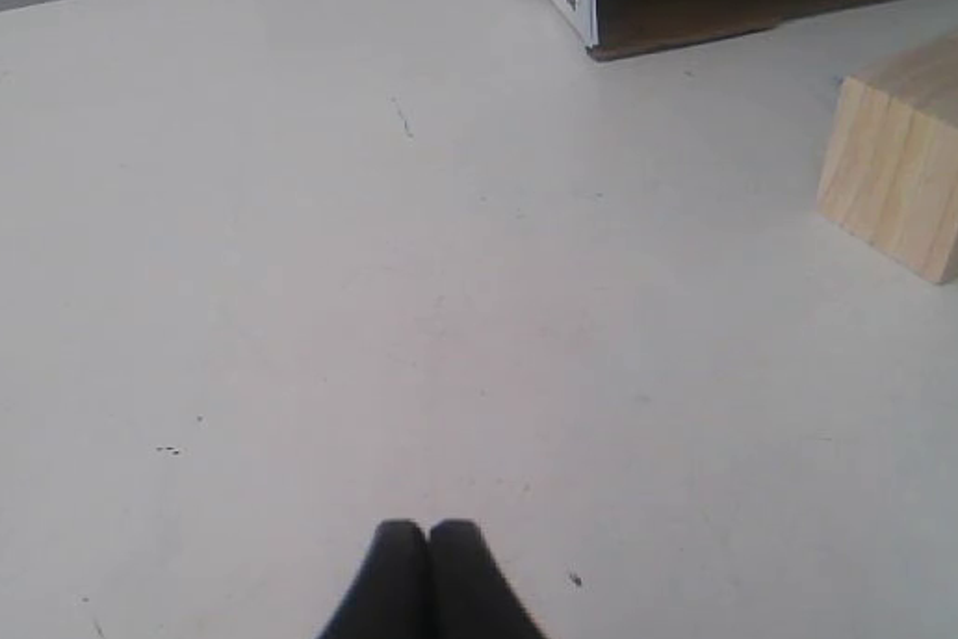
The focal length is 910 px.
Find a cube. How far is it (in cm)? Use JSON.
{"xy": [921, 151], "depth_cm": 36.5}
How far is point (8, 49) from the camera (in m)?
0.650
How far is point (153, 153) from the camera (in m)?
0.526
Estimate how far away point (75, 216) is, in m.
0.483
